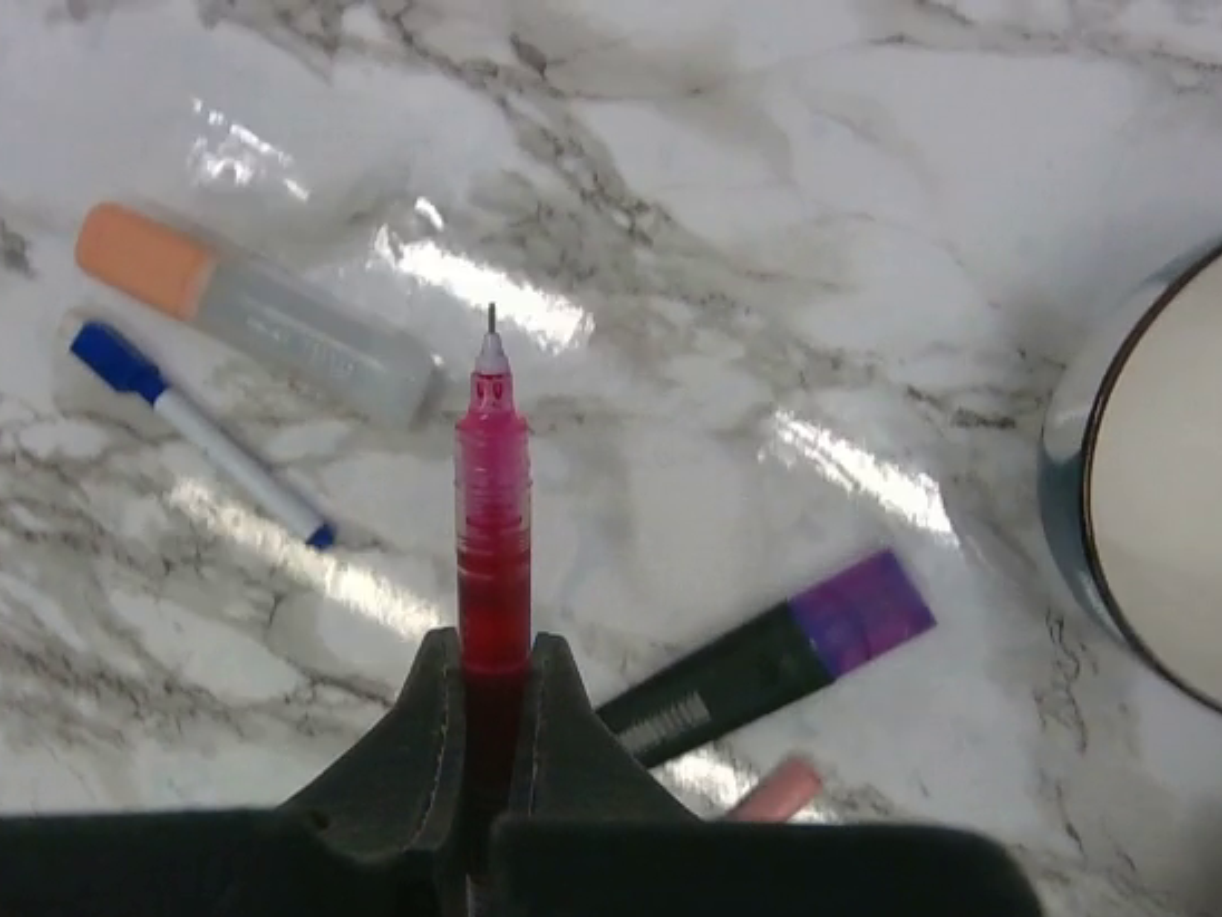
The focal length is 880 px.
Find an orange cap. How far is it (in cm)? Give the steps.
Position in the image: (128, 251)
Edges: (127, 292), (160, 223)
Size in pixels = √((160 - 127)² + (292 - 223)²) = 76 px
Actual size ≈ 2.3 cm
Depth = focal length · actual size / size in pixels = 880 · 2.3 / 76 = 26.6 cm
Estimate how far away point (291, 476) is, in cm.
28.3
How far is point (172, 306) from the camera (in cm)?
26.5
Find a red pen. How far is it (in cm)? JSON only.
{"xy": [496, 523], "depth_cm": 11.1}
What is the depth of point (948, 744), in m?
0.255
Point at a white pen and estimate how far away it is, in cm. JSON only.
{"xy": [94, 340], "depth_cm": 27.6}
